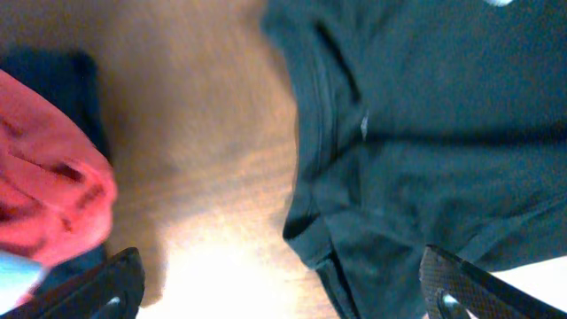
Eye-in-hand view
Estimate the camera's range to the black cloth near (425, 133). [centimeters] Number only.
17.8
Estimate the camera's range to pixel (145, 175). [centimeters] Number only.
22.2
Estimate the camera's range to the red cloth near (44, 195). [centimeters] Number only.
16.6
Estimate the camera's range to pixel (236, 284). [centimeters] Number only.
21.5
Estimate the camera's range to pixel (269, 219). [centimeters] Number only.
20.5
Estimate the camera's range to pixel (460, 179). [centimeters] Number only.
17.7
